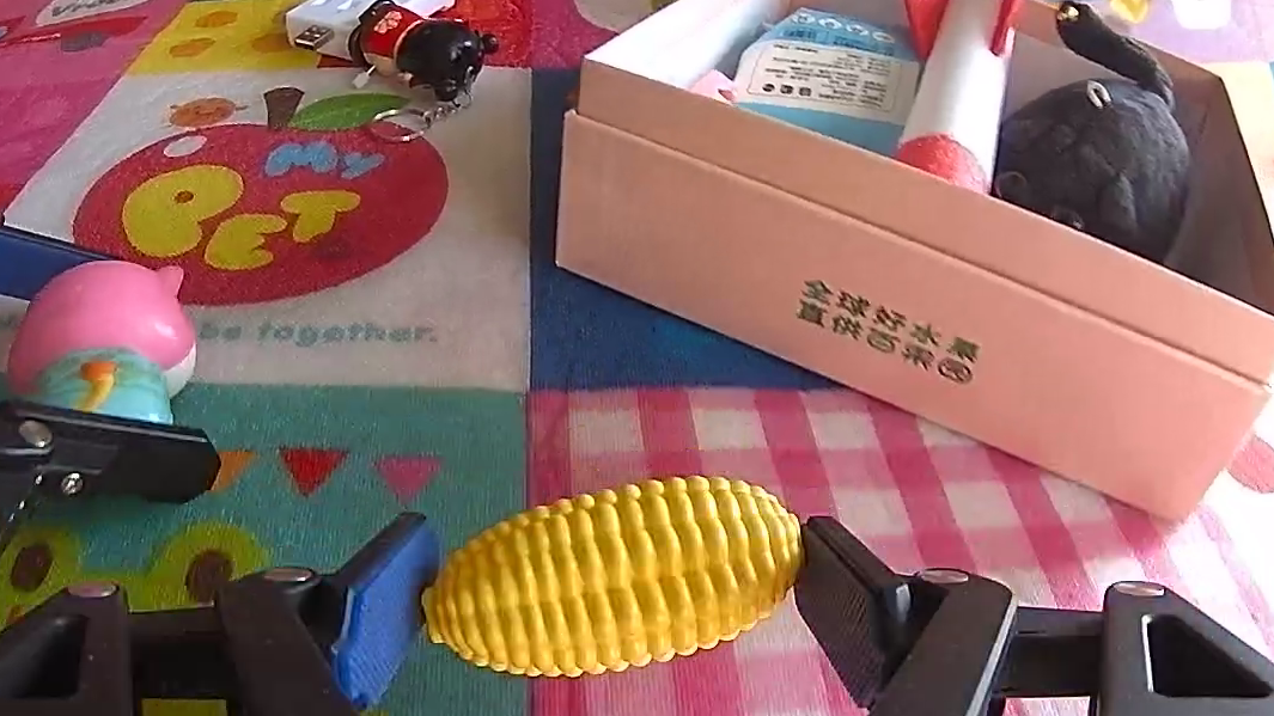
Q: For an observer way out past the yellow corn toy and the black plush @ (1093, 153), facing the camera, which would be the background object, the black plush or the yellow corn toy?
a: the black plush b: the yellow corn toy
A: b: the yellow corn toy
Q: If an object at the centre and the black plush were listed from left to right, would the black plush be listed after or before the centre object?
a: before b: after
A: b: after
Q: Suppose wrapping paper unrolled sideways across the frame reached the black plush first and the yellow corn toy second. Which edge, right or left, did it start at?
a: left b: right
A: b: right
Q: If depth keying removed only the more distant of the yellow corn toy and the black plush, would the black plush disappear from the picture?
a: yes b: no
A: a: yes
